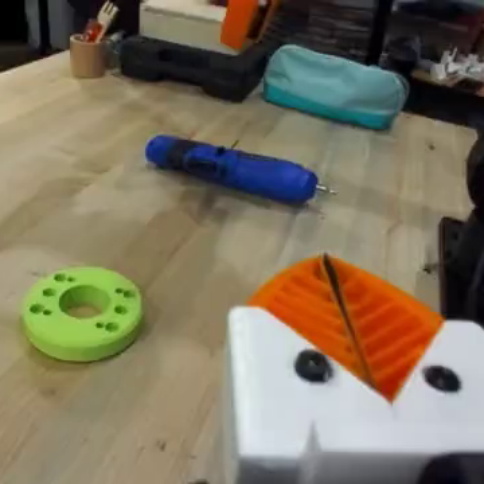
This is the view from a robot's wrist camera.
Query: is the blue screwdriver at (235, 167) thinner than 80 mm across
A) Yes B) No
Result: A
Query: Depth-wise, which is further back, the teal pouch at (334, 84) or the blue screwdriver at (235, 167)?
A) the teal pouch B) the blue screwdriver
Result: A
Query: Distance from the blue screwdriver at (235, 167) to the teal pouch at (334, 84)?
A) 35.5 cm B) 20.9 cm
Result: A
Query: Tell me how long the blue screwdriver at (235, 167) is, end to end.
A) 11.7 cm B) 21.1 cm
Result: B
